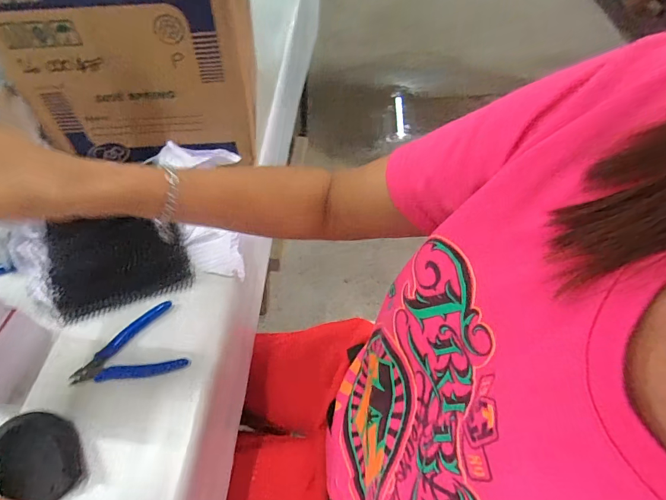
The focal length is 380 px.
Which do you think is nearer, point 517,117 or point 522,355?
point 522,355

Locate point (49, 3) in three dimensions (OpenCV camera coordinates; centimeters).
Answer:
(-28.8, -25.0, 34.1)

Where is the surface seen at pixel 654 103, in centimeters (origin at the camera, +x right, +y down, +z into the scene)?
(15.1, -7.1, 19.6)

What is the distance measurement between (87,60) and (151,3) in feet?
0.354

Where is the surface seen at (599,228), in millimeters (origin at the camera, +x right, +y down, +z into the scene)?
(122, -11, 192)

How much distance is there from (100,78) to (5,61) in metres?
0.097

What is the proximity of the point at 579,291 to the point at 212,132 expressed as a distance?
0.464 meters

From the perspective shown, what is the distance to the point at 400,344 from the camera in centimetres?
30.9

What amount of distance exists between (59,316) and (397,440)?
1.245 feet

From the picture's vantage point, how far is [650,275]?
171 mm

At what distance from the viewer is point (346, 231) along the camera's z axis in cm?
38.6

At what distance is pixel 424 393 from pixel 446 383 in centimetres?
2.3

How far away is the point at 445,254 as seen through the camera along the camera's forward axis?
0.281m

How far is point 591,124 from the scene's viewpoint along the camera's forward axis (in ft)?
0.693

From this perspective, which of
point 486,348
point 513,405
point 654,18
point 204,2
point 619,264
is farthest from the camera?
point 654,18

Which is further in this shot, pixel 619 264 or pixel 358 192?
pixel 358 192

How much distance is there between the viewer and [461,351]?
0.260 m

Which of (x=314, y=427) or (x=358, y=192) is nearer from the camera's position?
(x=358, y=192)

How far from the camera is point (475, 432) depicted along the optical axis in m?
0.217

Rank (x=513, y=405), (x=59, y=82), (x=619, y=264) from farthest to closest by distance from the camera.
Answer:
1. (x=59, y=82)
2. (x=513, y=405)
3. (x=619, y=264)

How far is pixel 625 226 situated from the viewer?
183 millimetres

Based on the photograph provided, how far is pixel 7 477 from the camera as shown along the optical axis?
31.7cm

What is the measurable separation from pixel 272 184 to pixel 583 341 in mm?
238
